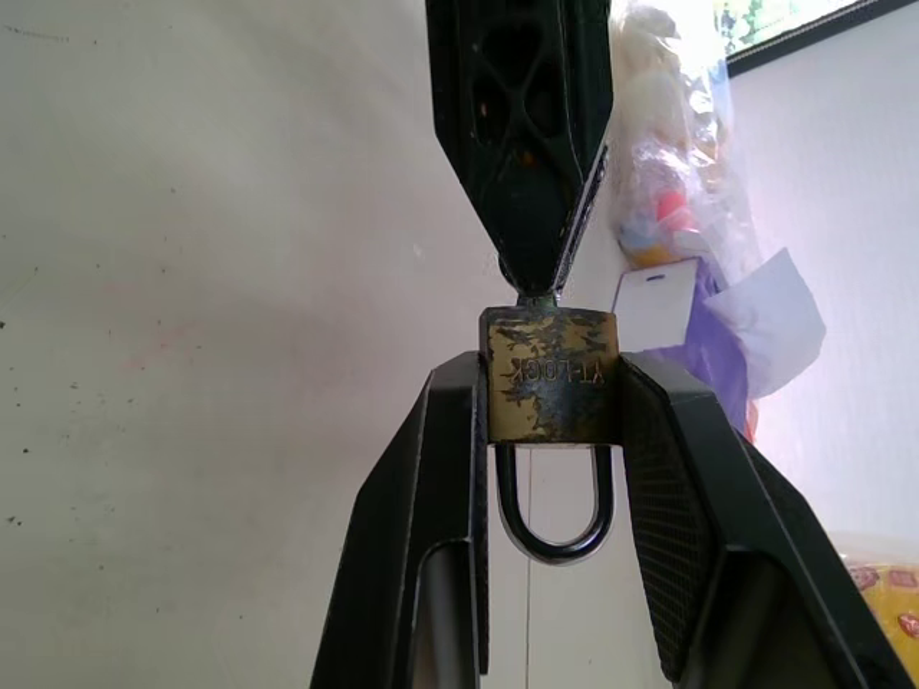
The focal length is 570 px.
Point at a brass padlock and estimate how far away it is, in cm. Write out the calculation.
Location: (554, 376)
Opposite edges: (549, 307), (549, 442)
Span in pixels = 442 - 307 = 135 px
Physical span: about 2.3 cm
Depth = focal length * physical span / span in pixels = 570 * 2.3 / 135 = 9.7 cm
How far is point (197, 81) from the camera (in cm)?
16.5
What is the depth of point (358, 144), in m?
0.22
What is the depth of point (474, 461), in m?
0.07
